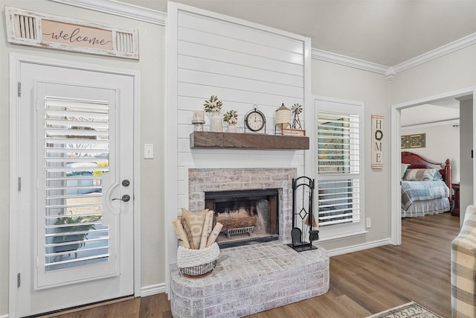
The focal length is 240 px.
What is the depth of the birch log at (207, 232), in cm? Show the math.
Endpoints: (210, 210), (203, 248)
Real span ≈ 31.9 cm
Apparent span = √((210 - 203)² + (248 - 210)²) = 39 px
Distance = focal length × real span / apparent span = 240 × 31.9 / 39 = 196.3 cm
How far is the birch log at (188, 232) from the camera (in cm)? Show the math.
Endpoints: (181, 216), (193, 249)
Real span ≈ 29.1 cm
Apparent span = √((193 - 181)² + (249 - 216)²) = 35 px
Distance = focal length × real span / apparent span = 240 × 29.1 / 35 = 199.5 cm
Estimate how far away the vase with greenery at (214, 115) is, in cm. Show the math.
Endpoints: (213, 95), (213, 131)
Real span ≈ 34.0 cm
Apparent span = 131 - 95 = 36 px
Distance = focal length × real span / apparent span = 240 × 34.0 / 36 = 226.7 cm
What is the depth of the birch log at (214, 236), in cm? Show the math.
Endpoints: (220, 222), (207, 247)
Real span ≈ 23.3 cm
Apparent span = √((220 - 207)² + (247 - 222)²) = 28 px
Distance = focal length × real span / apparent span = 240 × 23.3 / 28 = 199.7 cm
